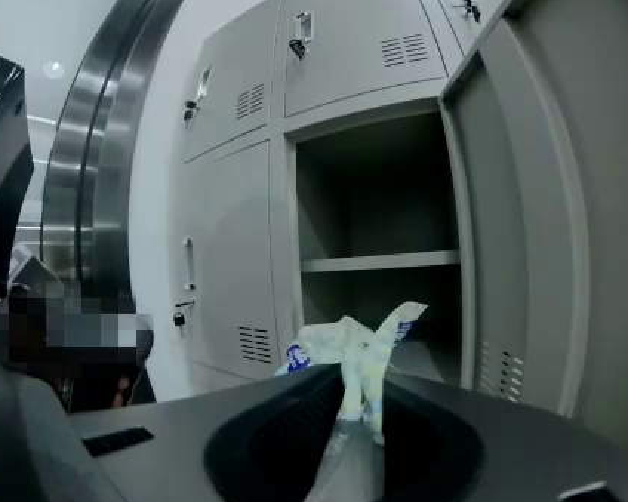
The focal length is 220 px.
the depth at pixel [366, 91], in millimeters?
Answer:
About 286 mm
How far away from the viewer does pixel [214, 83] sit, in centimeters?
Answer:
About 46.2 cm
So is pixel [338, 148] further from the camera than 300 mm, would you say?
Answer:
Yes
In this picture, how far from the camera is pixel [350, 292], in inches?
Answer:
About 26.7 in
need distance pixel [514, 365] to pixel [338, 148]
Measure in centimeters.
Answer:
About 42.9 cm
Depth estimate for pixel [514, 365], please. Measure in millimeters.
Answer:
About 145 mm
